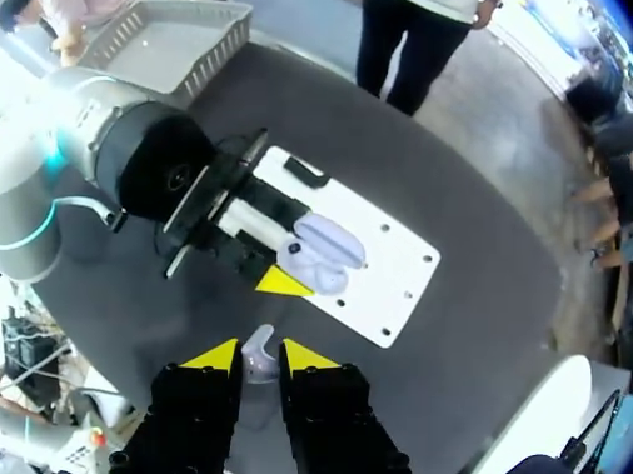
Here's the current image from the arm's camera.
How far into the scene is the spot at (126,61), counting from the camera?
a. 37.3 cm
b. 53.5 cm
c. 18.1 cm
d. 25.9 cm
a
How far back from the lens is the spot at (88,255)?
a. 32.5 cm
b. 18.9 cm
a
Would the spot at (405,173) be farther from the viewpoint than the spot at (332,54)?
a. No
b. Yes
a
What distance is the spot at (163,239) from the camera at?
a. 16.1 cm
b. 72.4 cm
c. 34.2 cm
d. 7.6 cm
c
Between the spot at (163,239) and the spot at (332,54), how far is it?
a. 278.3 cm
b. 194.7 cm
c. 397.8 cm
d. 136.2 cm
d
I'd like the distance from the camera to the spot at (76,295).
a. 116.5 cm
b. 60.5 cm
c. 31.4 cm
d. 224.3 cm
c
